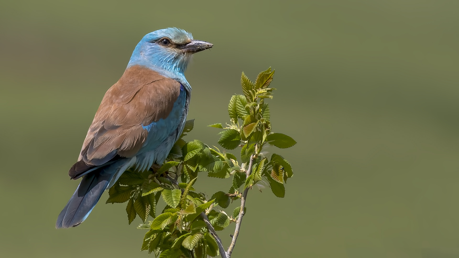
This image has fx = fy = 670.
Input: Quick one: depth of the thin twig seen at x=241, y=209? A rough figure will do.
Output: 70 centimetres
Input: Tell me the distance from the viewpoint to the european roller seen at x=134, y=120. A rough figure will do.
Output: 83 centimetres
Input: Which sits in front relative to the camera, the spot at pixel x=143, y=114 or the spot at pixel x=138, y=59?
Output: the spot at pixel x=143, y=114
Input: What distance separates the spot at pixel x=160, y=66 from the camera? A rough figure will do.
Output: 97 centimetres
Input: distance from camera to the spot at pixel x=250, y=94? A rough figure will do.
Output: 71 centimetres
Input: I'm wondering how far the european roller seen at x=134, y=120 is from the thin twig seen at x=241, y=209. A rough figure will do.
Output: 21 centimetres
